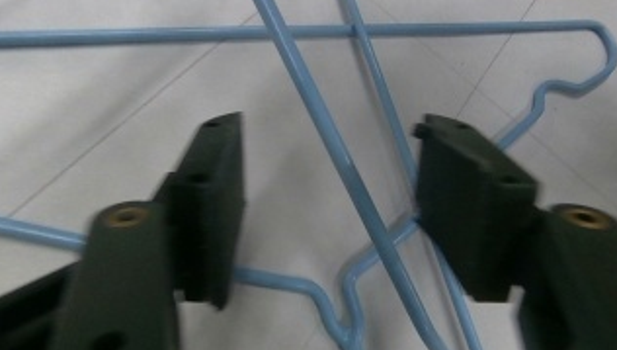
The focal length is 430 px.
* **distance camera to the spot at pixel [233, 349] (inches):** 5
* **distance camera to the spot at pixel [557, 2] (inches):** 9
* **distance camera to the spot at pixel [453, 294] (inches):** 6
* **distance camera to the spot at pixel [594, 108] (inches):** 9
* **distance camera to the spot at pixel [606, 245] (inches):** 3
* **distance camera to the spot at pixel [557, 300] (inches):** 3
